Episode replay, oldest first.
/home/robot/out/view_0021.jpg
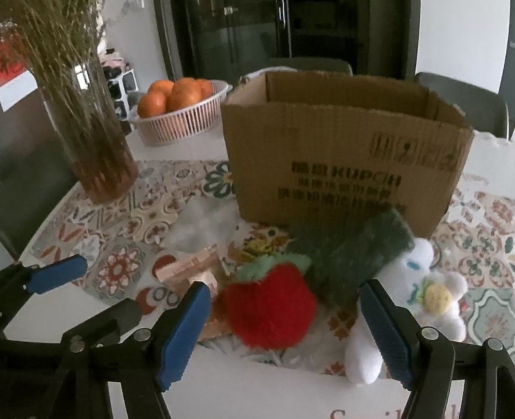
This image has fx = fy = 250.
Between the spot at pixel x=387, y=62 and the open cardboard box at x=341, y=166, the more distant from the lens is the spot at pixel x=387, y=62.
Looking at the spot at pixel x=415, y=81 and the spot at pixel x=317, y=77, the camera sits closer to the spot at pixel x=317, y=77.
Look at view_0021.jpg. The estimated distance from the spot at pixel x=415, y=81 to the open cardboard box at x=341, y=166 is 561 mm.
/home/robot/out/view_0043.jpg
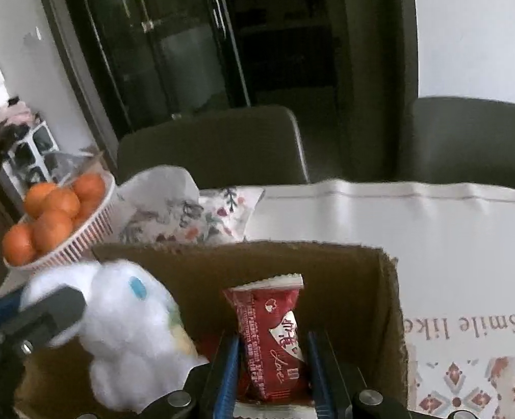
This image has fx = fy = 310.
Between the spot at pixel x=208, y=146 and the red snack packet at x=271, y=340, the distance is 470 mm.
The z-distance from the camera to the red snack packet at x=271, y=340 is 105 mm.
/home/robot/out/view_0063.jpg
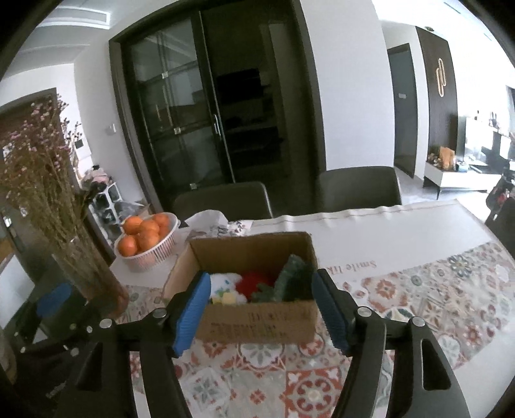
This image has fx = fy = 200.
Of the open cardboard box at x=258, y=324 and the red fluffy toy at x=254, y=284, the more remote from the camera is the red fluffy toy.
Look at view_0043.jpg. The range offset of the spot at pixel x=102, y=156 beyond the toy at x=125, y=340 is 1462 mm.
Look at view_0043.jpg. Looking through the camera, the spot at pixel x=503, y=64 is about 881 mm away.
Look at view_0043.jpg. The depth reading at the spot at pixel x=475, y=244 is 333 mm.
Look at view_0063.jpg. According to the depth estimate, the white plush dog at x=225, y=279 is 341 mm from the camera.
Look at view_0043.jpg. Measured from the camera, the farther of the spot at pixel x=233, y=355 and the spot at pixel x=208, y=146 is the spot at pixel x=208, y=146.
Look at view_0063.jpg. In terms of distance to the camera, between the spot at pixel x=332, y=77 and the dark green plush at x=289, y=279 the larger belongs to the spot at pixel x=332, y=77.
